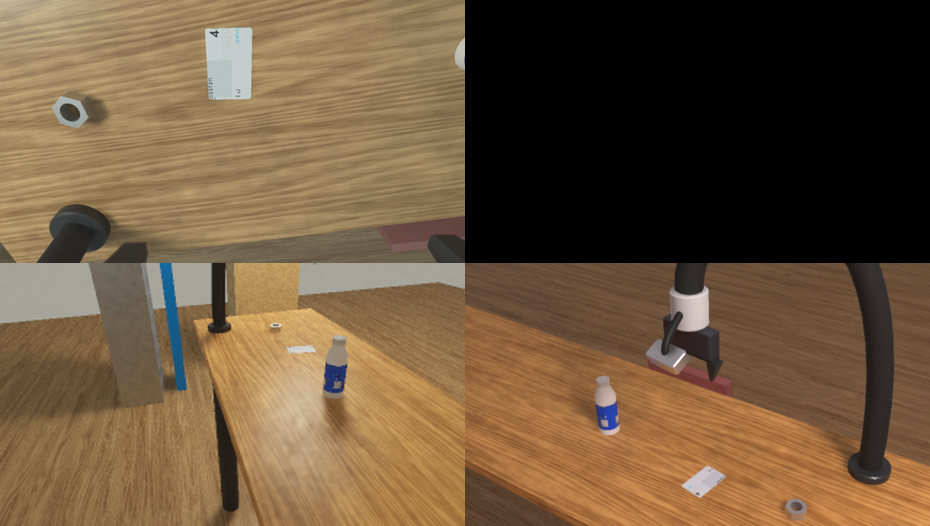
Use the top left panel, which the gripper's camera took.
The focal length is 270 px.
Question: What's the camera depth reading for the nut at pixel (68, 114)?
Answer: 35.1cm

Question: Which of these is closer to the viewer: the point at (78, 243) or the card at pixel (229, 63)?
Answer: the card at pixel (229, 63)

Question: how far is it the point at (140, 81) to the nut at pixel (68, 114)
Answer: 10.5cm

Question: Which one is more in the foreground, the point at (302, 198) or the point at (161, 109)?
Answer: the point at (161, 109)

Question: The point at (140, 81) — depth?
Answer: 34.1cm

